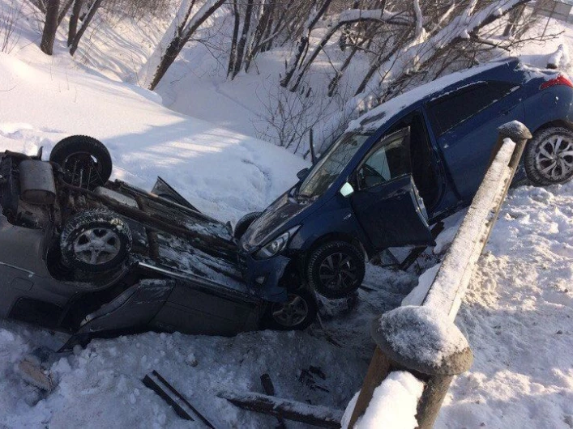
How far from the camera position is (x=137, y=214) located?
4603mm

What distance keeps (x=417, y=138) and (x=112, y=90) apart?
6808 mm

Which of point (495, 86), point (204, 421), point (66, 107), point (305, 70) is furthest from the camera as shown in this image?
point (305, 70)

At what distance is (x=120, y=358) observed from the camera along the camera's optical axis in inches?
154

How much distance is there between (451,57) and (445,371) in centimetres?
1320

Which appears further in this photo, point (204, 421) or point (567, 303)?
point (567, 303)

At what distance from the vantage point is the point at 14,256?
3593 mm

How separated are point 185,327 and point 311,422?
1.40m

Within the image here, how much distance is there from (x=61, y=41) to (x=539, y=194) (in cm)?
1466

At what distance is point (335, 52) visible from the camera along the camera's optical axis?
1886 cm

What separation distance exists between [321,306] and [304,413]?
1.98m

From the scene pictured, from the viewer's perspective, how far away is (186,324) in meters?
4.27

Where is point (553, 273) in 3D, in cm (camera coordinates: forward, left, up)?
(472, -243, -54)

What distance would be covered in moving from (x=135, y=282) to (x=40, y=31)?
43.7 ft

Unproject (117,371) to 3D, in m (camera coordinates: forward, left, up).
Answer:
(3.79, 1.29, -1.21)

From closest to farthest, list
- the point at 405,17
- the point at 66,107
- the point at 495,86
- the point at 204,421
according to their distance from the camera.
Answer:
the point at 204,421 → the point at 495,86 → the point at 66,107 → the point at 405,17

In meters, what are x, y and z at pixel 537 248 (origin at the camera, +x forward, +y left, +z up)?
(5.18, -2.51, -0.35)

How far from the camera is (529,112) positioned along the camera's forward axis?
5.81 m

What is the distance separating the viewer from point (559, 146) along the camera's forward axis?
6.14 metres

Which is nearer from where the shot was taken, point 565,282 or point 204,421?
point 204,421

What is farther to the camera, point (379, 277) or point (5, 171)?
point (379, 277)

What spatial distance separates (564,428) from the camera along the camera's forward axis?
2.84 metres

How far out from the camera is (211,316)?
4.33m
